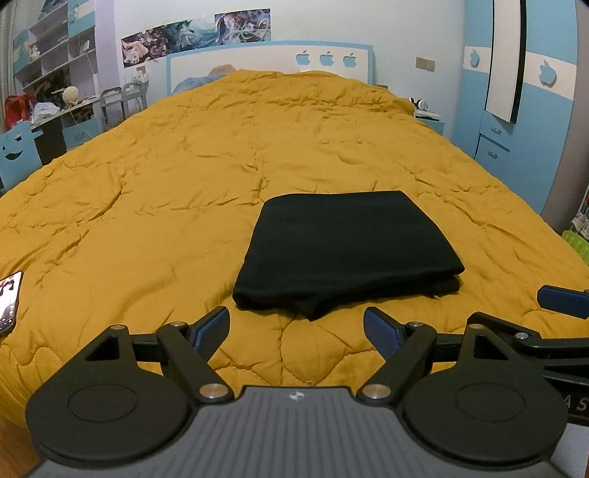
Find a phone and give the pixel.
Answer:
[7, 300]

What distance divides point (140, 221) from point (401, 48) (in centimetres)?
201.8

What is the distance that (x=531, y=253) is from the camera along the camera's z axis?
0.999ft

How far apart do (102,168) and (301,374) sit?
736 mm

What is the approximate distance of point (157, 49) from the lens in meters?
1.606

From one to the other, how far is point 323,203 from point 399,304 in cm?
18.5

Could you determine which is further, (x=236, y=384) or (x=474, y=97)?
(x=474, y=97)

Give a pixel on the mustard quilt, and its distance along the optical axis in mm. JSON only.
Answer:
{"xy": [184, 205], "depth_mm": 443}

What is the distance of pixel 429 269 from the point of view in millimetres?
253

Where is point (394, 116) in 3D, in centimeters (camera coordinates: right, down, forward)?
(46.4, -57.4, 112.3)

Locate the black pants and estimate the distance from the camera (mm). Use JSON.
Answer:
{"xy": [347, 253], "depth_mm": 274}

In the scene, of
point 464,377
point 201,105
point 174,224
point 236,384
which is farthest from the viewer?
point 201,105

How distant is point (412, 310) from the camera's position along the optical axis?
0.234m

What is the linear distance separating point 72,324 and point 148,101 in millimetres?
2318

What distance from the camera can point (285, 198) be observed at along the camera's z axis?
0.392 m

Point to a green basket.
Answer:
[580,244]

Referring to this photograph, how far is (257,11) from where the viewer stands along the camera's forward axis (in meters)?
1.354

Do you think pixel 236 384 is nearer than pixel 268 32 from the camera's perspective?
Yes

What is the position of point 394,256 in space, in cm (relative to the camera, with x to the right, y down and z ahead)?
(10.3, 1.8, 26.9)

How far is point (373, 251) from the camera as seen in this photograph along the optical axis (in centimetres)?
27.6

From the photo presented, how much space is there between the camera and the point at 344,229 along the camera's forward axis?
1.036 feet
